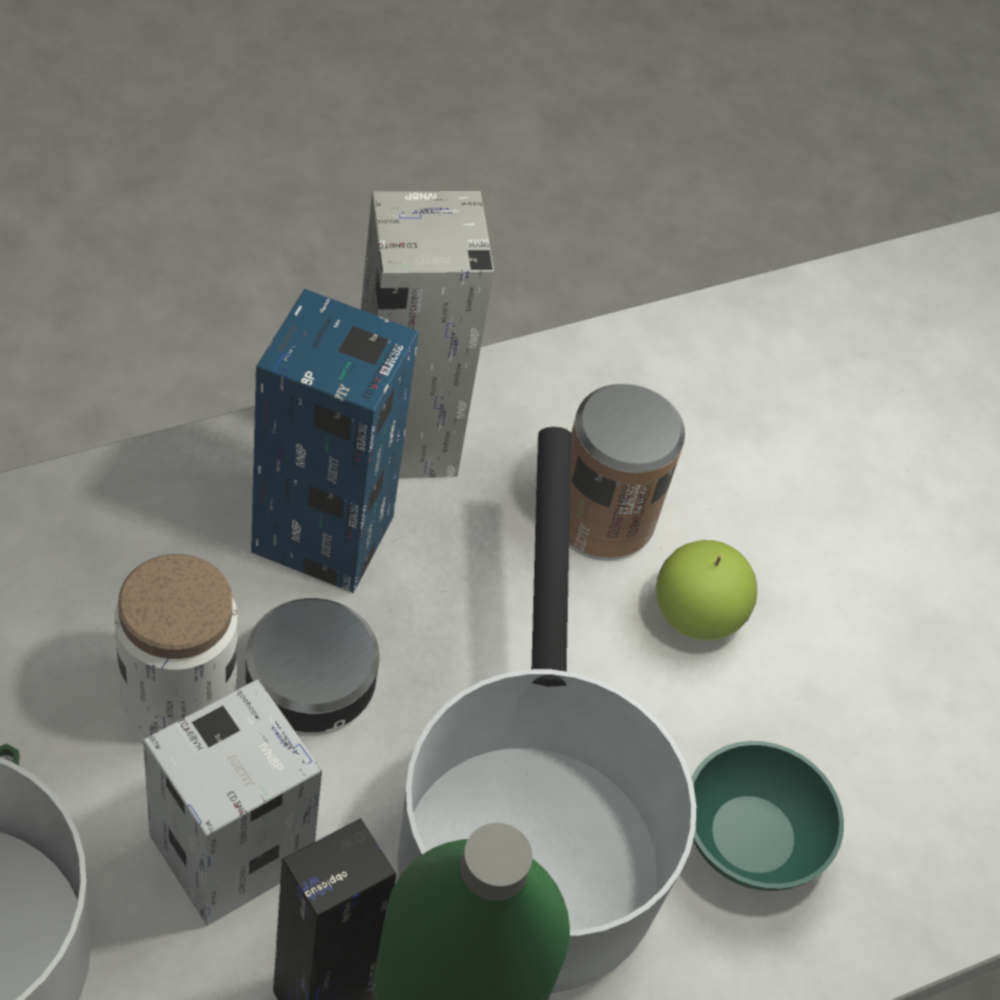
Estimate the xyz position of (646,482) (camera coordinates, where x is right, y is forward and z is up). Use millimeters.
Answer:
(96, 1215, 12)

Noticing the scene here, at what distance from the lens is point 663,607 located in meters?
1.234

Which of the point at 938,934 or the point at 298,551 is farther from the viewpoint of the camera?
the point at 298,551

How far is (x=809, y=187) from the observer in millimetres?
2468

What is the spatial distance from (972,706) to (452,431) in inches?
15.76

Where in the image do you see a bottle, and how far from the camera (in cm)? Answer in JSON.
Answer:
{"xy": [473, 924], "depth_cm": 82.7}

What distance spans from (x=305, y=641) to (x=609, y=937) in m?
0.279

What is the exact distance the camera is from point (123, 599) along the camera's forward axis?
1.089 meters

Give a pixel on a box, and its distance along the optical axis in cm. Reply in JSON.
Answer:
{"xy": [329, 438], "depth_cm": 112.2}

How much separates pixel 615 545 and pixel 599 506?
0.146 feet

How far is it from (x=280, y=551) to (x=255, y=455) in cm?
9.8

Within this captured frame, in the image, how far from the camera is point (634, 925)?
105.2 cm

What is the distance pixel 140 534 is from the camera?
4.113ft

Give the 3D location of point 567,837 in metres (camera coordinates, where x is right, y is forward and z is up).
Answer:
(0.042, 1.158, -0.211)

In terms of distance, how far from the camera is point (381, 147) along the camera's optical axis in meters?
2.412

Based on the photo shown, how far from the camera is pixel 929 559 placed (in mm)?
1324

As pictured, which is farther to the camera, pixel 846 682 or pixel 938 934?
pixel 846 682

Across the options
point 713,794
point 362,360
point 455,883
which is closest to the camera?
point 455,883

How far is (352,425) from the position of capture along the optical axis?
1.104 m
